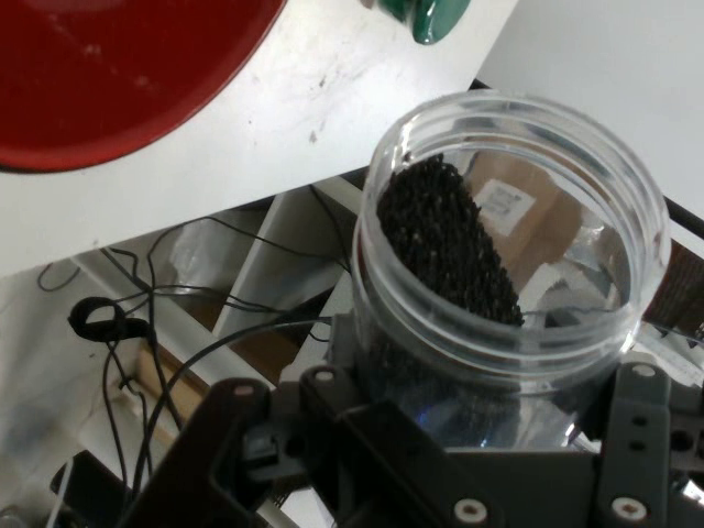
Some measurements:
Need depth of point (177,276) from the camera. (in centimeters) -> 157.1
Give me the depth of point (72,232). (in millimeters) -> 317
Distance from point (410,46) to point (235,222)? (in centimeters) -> 112.9
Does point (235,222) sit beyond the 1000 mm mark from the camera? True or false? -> True.
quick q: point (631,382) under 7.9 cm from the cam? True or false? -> False.
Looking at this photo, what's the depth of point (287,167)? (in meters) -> 0.462
